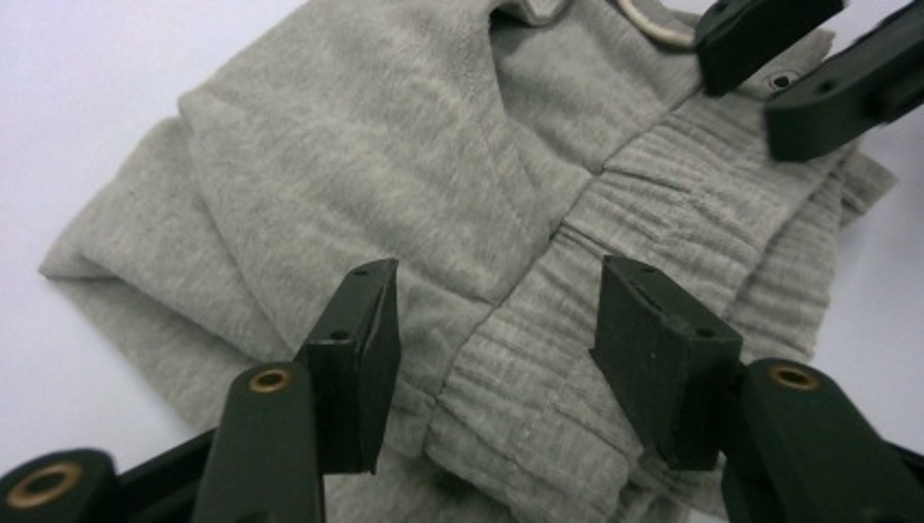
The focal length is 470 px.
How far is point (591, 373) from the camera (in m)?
0.097
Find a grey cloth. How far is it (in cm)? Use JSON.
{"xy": [489, 140], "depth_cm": 13.0}
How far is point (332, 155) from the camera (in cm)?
13.3
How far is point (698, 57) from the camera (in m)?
0.138
